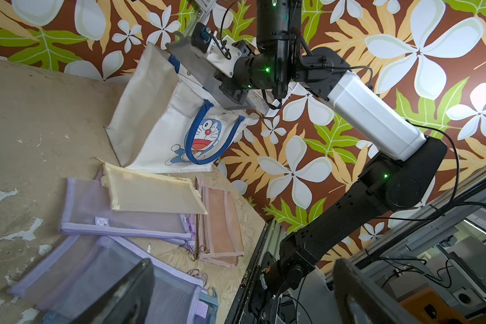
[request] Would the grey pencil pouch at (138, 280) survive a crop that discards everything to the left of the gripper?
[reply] no
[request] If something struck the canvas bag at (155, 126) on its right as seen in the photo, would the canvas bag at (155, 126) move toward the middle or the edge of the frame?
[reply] the edge
